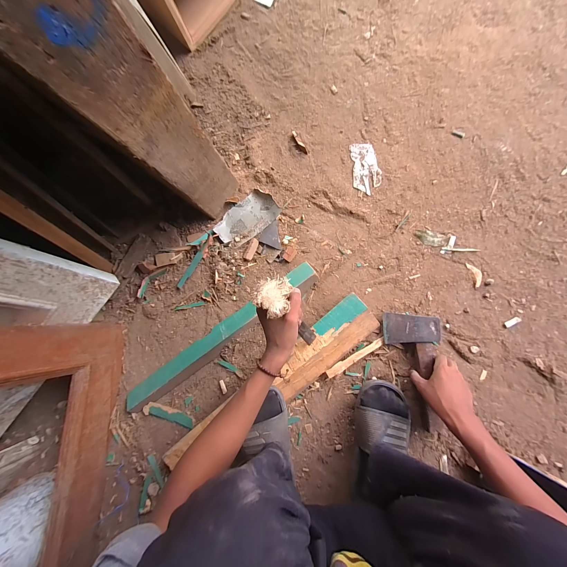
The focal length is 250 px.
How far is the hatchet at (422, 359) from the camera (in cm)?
52.6
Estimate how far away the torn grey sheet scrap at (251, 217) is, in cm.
63.3
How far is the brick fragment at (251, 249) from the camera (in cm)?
61.6
